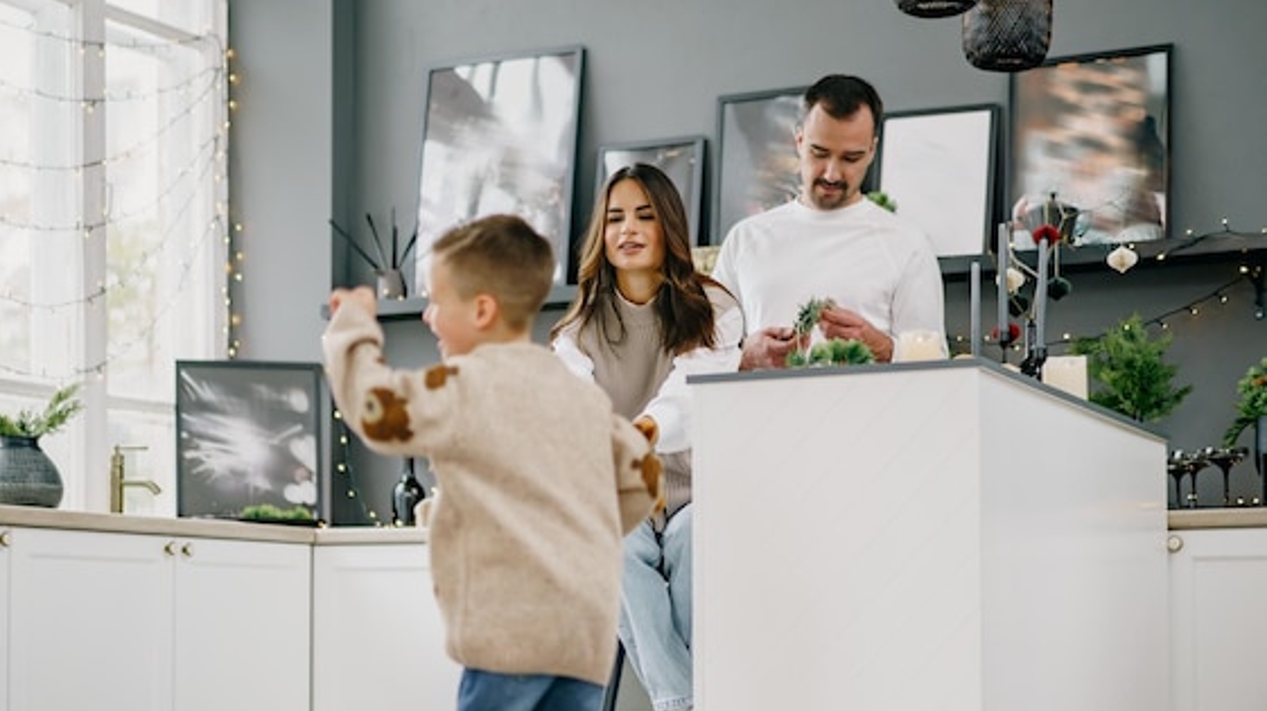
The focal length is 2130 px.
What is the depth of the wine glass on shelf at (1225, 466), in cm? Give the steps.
Endpoints: (1225, 446), (1225, 506)
Real size ≈ 14.5 cm
Apparent size = 506 − 446 = 60 px
Distance from the camera = focal length × real size / apparent size = 2130 × 14.5 / 60 = 514.8 cm
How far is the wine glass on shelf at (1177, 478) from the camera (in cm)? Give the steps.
Endpoints: (1177, 449), (1177, 509)
Real size ≈ 14.6 cm
Apparent size = 509 − 449 = 60 px
Distance from the camera = focal length × real size / apparent size = 2130 × 14.6 / 60 = 518.3 cm
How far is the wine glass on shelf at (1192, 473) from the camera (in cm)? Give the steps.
Endpoints: (1195, 450), (1197, 507)
Real size ≈ 13.8 cm
Apparent size = √((1197 − 1195)² + (507 − 450)²) = 57 px
Distance from the camera = focal length × real size / apparent size = 2130 × 13.8 / 57 = 515.7 cm
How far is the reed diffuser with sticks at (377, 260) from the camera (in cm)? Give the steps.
Endpoints: (330, 218), (387, 300)
Real size ≈ 30.6 cm
Apparent size = √((387 − 330)² + (300 − 218)²) = 100 px
Distance from the camera = focal length × real size / apparent size = 2130 × 30.6 / 100 = 651.8 cm
